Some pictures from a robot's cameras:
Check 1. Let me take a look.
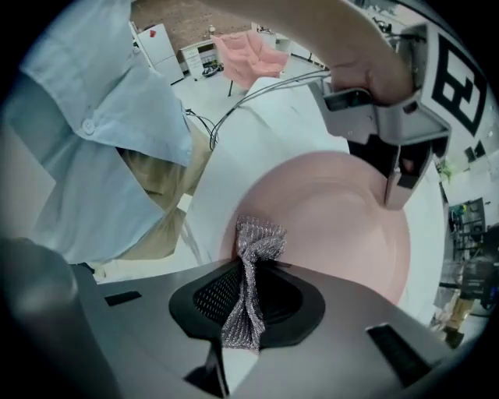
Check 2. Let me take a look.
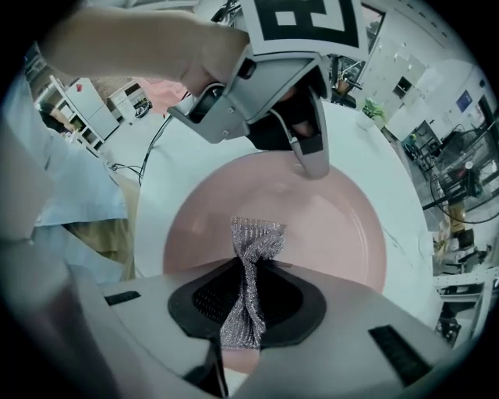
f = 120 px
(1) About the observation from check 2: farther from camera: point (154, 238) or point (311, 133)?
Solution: point (154, 238)
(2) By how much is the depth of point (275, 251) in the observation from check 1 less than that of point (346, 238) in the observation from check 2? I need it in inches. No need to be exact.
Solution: 1 in
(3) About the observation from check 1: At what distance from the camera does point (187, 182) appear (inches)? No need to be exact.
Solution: 9 in
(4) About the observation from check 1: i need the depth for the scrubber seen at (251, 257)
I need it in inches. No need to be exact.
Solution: 4 in
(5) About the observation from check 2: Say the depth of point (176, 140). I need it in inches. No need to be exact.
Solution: 7 in
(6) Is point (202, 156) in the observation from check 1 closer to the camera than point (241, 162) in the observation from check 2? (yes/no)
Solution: no
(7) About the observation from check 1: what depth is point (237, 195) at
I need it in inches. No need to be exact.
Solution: 5 in
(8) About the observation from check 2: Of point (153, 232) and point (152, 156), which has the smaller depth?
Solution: point (153, 232)
